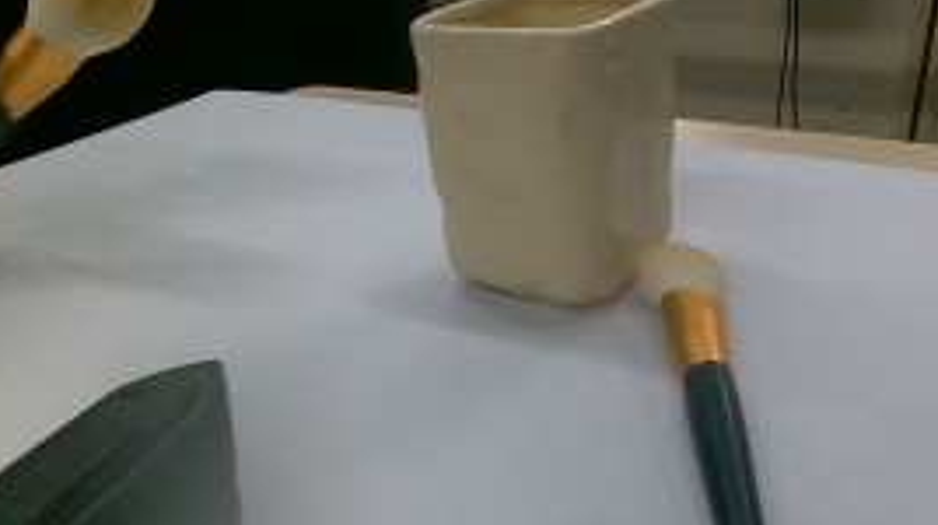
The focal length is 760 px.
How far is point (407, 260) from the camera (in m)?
0.358
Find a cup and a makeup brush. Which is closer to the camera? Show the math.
Cup: pixel (544, 57), depth ≈ 24.9 cm
Makeup brush: pixel (680, 281), depth ≈ 28.6 cm
Depths: 24.9 < 28.6
Closer to the camera: cup
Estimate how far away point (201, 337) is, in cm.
31.4
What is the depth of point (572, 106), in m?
0.256
